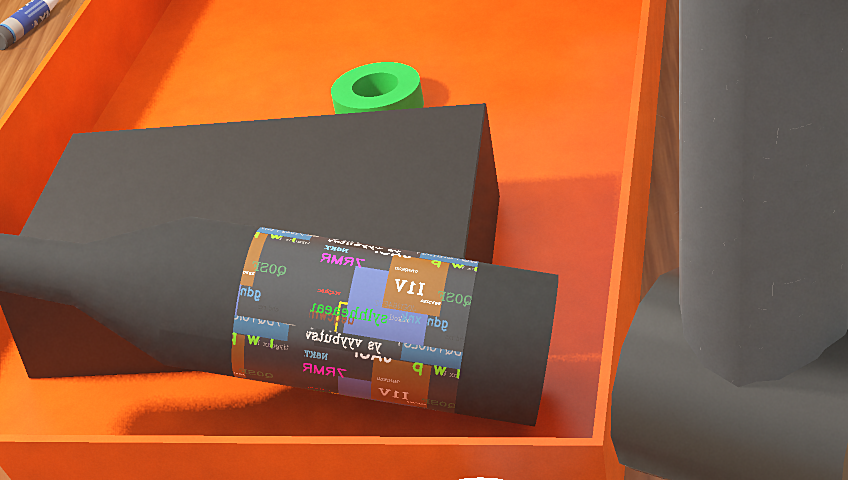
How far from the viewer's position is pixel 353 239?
0.824 meters

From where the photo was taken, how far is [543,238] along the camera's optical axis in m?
0.916

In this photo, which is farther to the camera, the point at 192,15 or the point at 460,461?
the point at 192,15

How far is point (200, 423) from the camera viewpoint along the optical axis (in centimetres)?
82.7

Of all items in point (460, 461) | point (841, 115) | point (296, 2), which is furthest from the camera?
point (296, 2)

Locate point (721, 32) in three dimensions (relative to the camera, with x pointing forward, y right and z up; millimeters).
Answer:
(429, 82, 57)

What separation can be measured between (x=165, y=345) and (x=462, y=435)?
6.14 inches

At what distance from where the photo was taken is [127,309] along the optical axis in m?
0.757

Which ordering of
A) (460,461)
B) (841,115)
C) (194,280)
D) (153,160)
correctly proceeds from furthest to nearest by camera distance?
(153,160) > (194,280) > (460,461) > (841,115)

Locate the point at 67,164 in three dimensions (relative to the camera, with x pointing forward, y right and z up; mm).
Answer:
(932, -213, 45)

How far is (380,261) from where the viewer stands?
75.6cm

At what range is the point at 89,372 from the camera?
2.859ft

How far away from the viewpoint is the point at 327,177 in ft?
2.878

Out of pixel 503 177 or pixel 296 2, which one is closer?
pixel 503 177

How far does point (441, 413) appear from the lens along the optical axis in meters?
0.805

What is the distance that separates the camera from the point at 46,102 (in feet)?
3.394

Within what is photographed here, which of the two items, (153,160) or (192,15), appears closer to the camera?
(153,160)

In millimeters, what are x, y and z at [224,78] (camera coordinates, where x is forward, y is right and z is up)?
(1135, -145, 117)

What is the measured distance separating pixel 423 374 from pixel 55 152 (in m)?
0.409

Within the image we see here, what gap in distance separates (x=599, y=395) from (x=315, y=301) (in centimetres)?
14.5

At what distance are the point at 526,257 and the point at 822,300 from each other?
0.442 m

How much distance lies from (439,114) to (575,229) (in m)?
0.105
